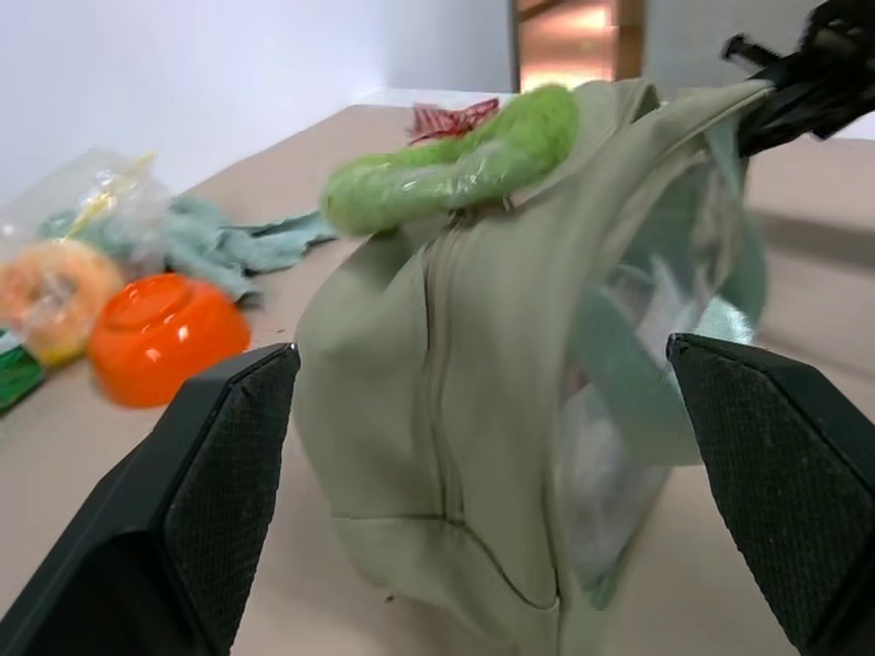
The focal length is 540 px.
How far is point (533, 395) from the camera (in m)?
0.134
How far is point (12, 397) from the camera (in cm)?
36.5
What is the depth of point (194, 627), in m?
0.063
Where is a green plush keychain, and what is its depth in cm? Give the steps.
Location: (378, 192)
Edge pixels: (328, 218), (577, 121)
Span in the image = sqrt((577 - 328)^2 + (218 - 121)^2) = 267 px
Real span: about 8.1 cm
Distance from the camera = focal length * real span / span in the image = 540 * 8.1 / 267 = 16.4 cm
